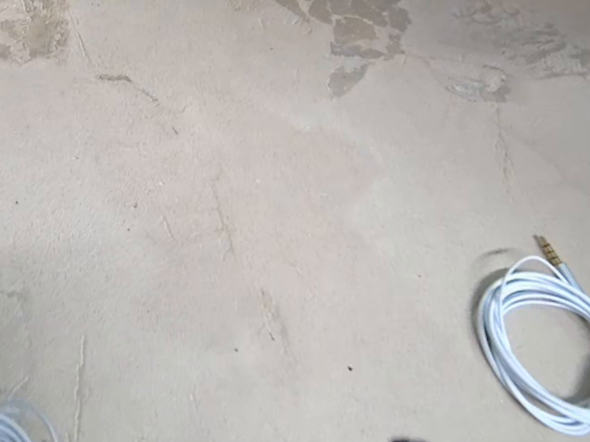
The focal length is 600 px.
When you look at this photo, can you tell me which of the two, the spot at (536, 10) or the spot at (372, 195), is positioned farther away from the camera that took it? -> the spot at (536, 10)
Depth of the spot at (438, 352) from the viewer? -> 30.3 centimetres
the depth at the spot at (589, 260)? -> 36.6 centimetres
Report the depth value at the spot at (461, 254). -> 33.3 centimetres
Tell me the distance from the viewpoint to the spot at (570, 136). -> 40.5 centimetres
